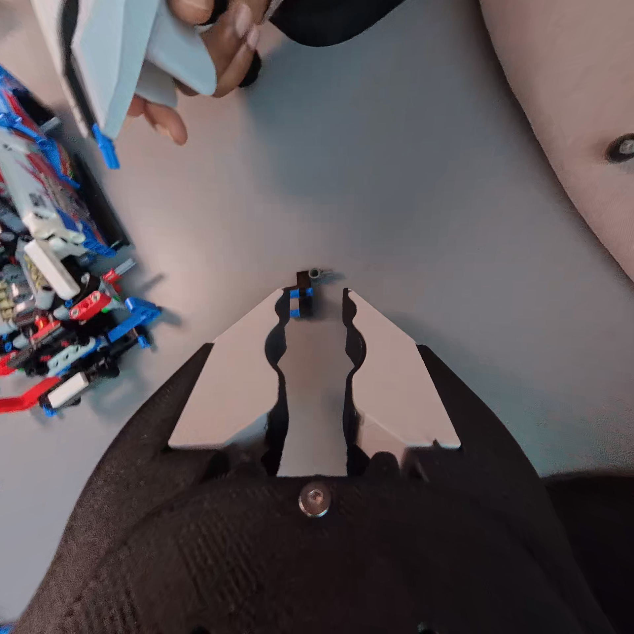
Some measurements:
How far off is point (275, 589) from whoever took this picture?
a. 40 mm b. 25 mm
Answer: a
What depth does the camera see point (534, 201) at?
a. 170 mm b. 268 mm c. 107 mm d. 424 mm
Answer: a
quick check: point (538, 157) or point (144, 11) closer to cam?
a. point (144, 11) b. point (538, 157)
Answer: a
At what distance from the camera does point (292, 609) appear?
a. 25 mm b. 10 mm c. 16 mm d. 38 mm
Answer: d
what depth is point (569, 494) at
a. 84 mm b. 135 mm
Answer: b
